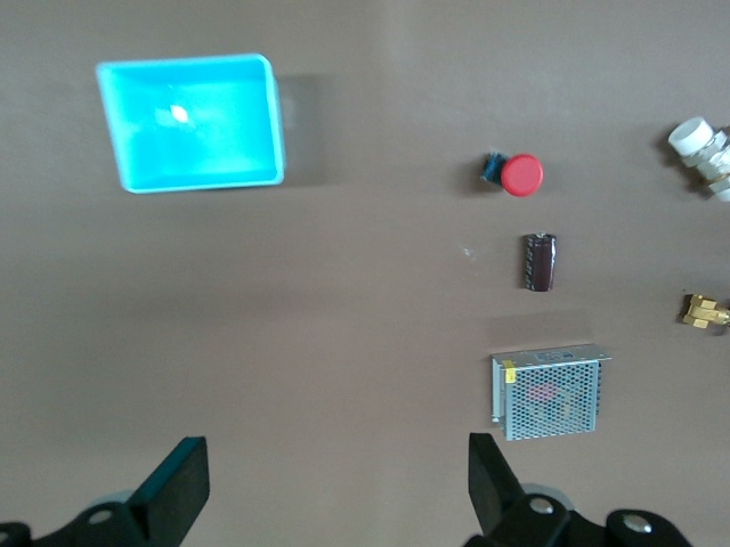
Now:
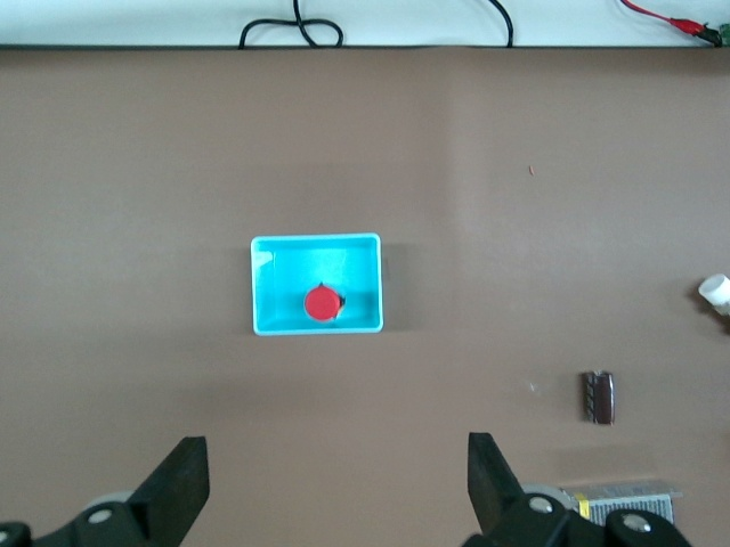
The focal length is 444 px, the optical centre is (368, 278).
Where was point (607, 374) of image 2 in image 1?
[550, 237]
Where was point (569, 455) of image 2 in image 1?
[502, 322]
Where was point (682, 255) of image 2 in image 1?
[658, 93]
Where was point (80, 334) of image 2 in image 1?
out of view
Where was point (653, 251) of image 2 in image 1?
[623, 87]
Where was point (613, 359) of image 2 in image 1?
[559, 220]
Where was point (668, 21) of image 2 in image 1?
out of view
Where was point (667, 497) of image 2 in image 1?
[596, 361]
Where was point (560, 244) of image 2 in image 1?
[510, 78]
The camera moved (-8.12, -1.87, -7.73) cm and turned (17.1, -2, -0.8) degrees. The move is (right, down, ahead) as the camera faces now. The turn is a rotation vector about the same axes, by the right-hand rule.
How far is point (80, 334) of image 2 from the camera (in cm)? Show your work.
In image 1: out of view, so can't triangulate
Depth by eye ≈ 56.4 cm
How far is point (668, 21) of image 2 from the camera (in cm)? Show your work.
In image 1: out of view, so can't triangulate
Depth by eye ≈ 55.4 cm
